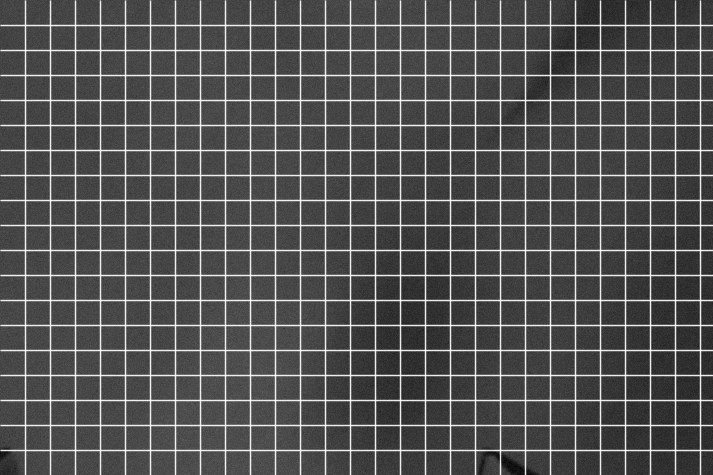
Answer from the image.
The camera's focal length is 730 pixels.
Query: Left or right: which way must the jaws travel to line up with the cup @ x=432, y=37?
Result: right
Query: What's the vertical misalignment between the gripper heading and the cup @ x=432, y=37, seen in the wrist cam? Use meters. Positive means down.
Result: -0.073
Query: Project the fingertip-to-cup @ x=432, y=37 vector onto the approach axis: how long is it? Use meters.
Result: 0.020
